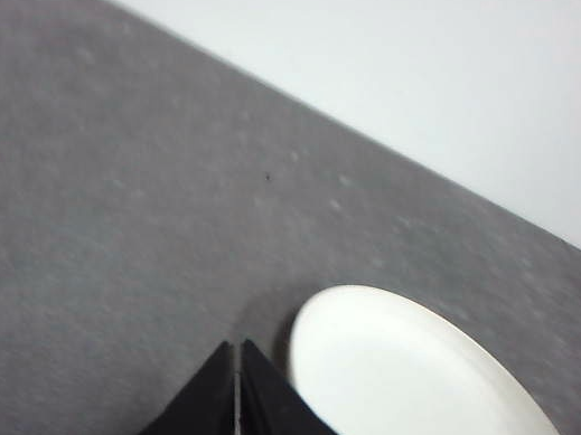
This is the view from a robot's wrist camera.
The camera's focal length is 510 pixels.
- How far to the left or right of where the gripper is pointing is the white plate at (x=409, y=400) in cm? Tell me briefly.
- Estimate: 10.8 centimetres to the right.
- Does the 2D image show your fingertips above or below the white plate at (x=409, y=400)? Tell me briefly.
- In the 2D image, the fingertips are above the white plate at (x=409, y=400).
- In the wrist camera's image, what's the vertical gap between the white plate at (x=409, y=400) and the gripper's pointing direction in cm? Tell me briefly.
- Just 14.3 centimetres down.
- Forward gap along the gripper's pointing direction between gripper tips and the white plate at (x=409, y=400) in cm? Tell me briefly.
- About 16.3 centimetres.
